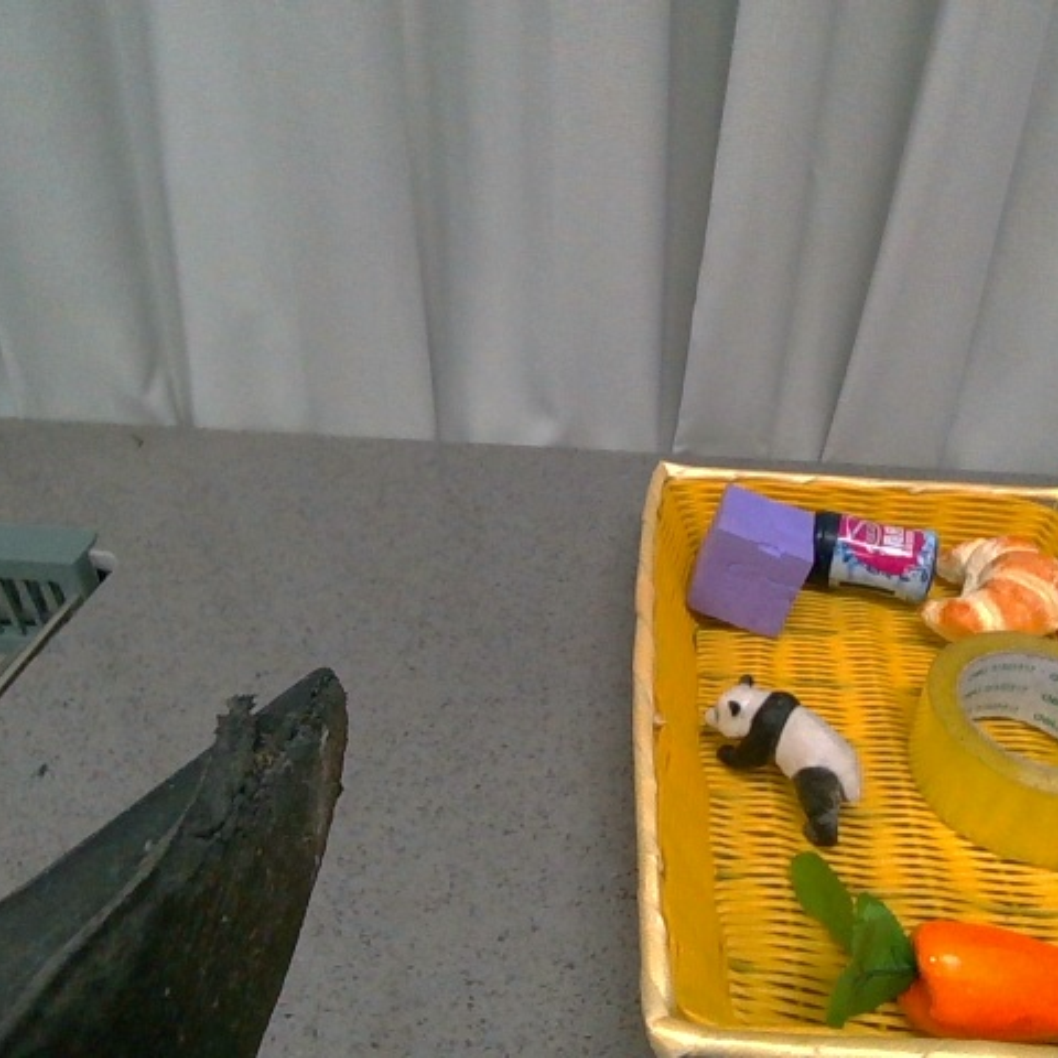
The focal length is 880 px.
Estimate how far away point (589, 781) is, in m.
0.44
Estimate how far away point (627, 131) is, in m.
0.60
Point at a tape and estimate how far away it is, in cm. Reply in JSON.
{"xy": [1030, 810], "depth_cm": 39.1}
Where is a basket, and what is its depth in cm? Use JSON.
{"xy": [741, 970], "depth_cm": 35.1}
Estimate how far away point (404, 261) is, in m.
0.66
